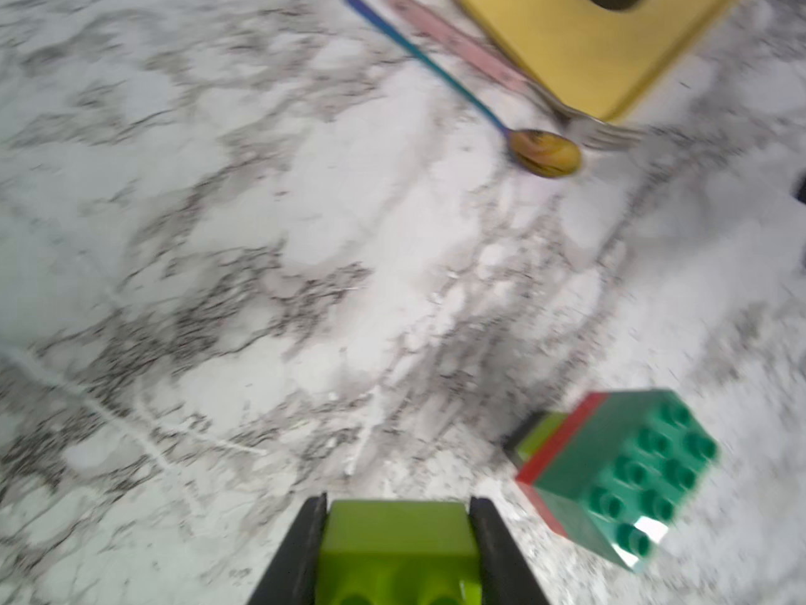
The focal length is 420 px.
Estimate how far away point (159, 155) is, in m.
0.242
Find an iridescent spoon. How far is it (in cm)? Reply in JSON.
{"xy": [547, 153], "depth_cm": 28.5}
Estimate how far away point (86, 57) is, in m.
0.245
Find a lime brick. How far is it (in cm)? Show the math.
Pixel: (400, 576)
Edges: (317, 574), (480, 574)
Apparent size = 480 - 317 = 163 px
Actual size ≈ 2.7 cm
Depth = focal length × actual size / apparent size = 420 × 2.7 / 163 = 7.0 cm
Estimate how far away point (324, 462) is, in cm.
22.6
